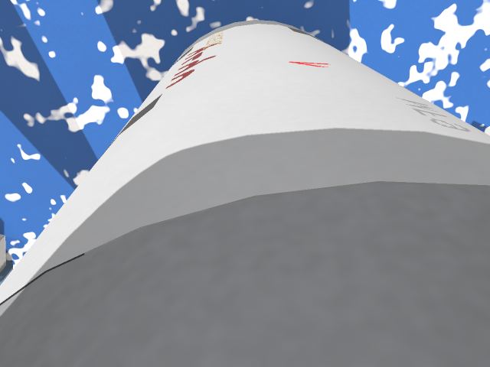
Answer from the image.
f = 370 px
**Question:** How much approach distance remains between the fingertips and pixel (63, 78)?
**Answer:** 1.0cm

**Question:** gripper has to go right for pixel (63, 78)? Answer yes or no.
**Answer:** no

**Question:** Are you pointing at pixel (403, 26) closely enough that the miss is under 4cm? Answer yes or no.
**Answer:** no

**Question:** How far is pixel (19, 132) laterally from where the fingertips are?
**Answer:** left 7.3cm

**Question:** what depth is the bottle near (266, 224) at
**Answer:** 1.5cm

